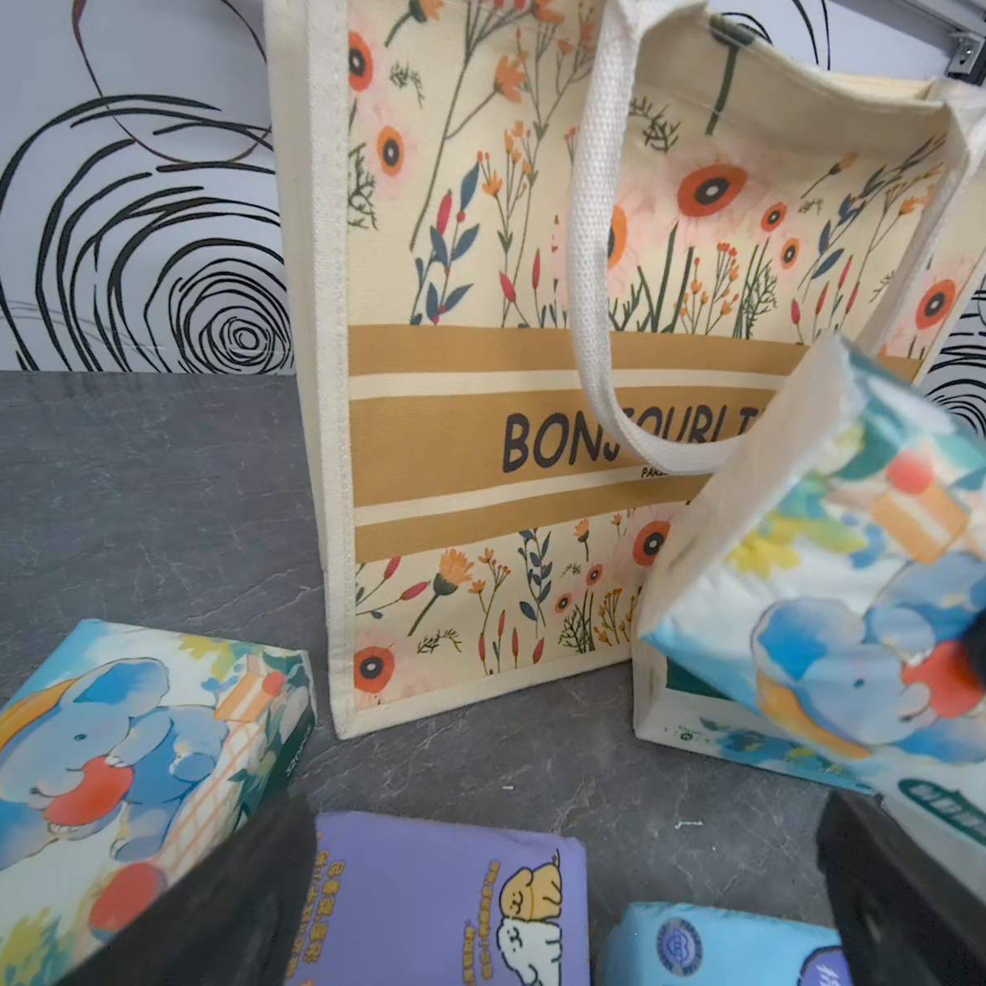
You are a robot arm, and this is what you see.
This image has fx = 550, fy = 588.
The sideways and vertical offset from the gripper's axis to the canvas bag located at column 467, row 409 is 1.7 inches left and 0.5 inches up.
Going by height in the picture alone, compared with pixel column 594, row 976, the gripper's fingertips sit higher.
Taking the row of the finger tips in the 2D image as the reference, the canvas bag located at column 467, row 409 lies above it.
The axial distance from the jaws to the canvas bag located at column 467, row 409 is 6.6 inches.
